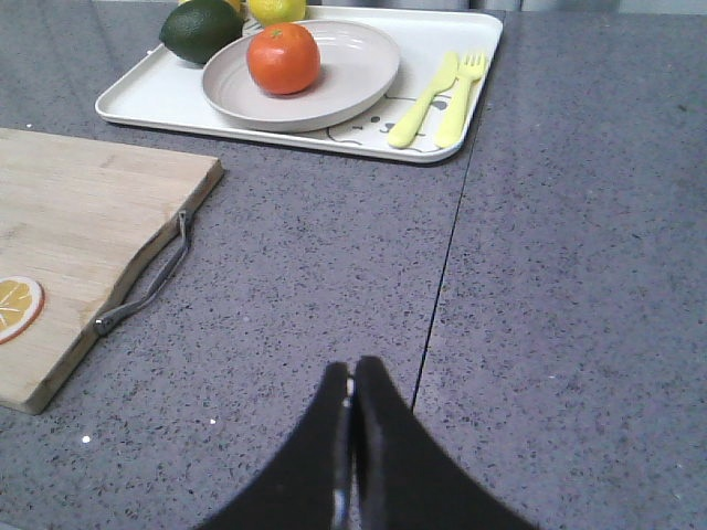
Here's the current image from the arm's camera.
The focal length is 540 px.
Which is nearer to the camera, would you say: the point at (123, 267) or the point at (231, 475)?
point at (231, 475)

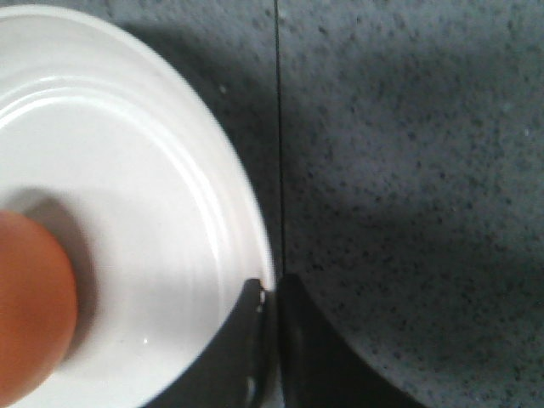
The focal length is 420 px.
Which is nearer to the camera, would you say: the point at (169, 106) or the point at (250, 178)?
point at (169, 106)

